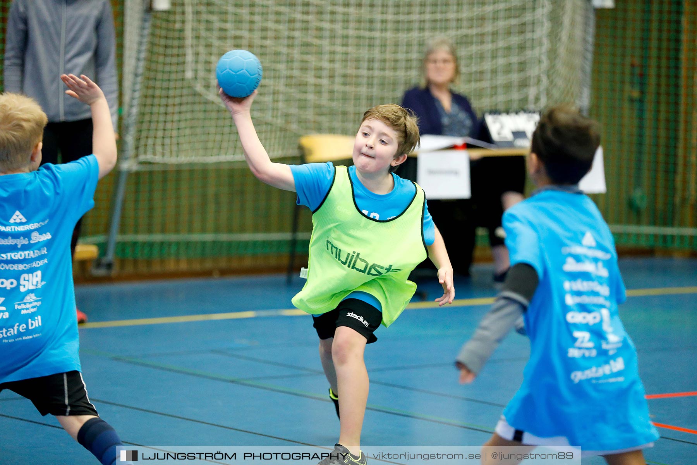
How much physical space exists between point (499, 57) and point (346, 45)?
191 cm

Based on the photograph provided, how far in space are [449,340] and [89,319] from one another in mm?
2257

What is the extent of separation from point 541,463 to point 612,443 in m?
1.61

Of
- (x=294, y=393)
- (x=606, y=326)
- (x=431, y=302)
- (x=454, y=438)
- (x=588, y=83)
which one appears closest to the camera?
(x=606, y=326)

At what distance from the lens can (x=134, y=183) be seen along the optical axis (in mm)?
13977

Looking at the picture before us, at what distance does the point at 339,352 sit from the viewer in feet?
16.9

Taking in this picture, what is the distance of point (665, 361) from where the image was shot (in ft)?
27.4

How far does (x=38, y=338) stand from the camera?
441cm

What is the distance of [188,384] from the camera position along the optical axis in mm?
7187

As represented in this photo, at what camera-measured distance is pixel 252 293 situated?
12.7 meters

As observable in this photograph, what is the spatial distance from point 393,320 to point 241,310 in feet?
19.1

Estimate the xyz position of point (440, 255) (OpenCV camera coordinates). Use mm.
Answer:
(291, 72, 5488)

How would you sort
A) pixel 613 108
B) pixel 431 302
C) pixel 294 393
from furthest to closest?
pixel 613 108
pixel 431 302
pixel 294 393

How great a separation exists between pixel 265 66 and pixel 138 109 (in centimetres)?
125

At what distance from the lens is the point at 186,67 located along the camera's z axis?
44.4ft

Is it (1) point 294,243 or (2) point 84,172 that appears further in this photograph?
(1) point 294,243

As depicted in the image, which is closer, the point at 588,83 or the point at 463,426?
the point at 463,426

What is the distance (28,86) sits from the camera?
8859 millimetres

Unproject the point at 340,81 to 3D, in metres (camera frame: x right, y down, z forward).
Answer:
(-0.07, -1.30, 14.95)

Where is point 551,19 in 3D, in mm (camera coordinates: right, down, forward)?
(1881, -1978, 16109)

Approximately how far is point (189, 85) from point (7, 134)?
367 inches

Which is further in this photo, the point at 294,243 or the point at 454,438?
the point at 294,243

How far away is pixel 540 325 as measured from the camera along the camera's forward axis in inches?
153
